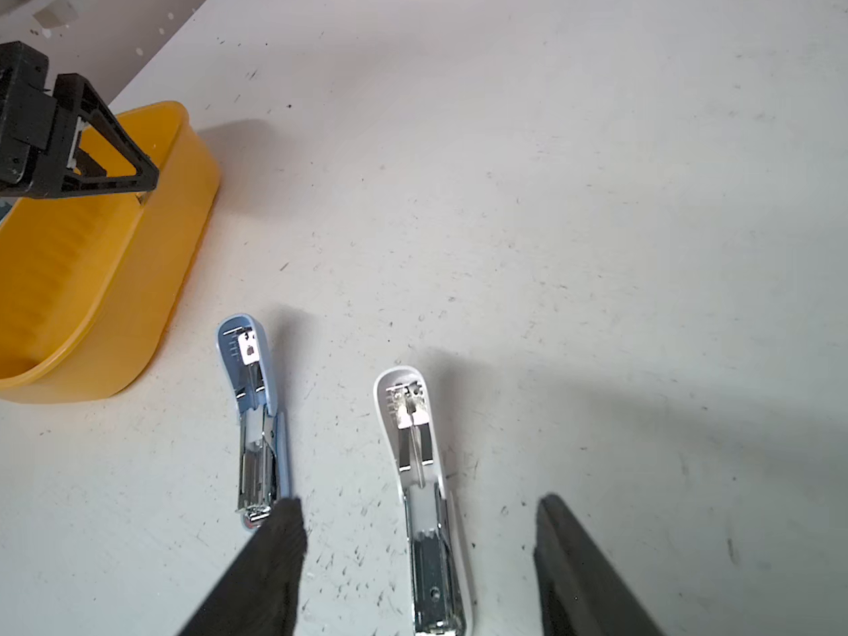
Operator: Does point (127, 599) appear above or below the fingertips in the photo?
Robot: In the photo, point (127, 599) is below the fingertips.
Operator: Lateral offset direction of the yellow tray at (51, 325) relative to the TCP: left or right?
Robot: Left, I think.
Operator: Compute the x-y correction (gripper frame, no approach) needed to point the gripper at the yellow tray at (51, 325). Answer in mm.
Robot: You'd move 315mm left and 138mm down.
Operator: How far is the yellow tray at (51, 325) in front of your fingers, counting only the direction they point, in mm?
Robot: Looks like 267mm.
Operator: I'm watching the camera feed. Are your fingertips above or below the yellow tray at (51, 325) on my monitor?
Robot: The fingertips appear below the yellow tray at (51, 325) in the 2D image.
